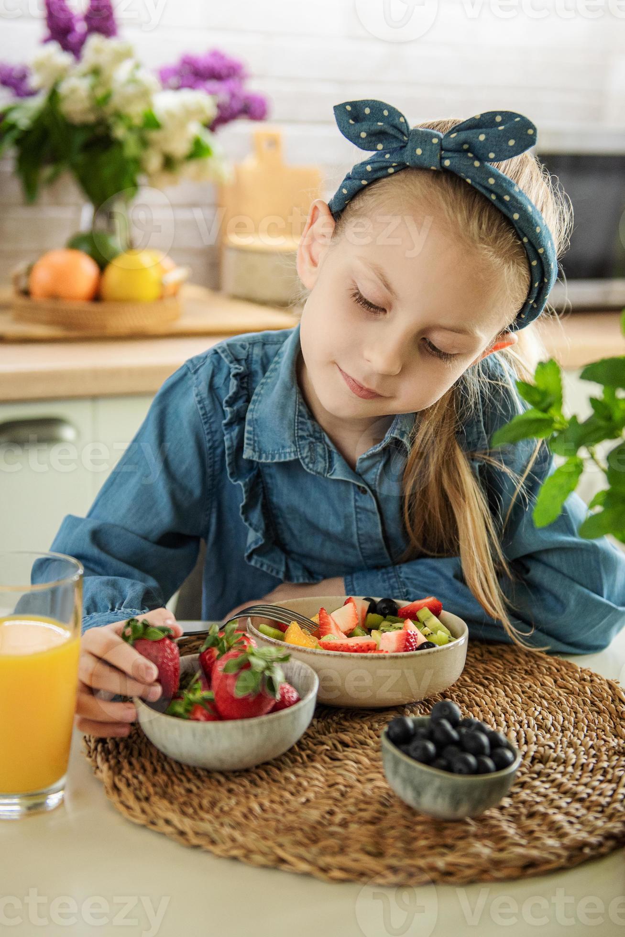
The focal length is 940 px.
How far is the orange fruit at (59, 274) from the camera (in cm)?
204.9
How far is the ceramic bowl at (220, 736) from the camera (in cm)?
68.1
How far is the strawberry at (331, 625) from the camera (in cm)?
85.2
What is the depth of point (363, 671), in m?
0.79
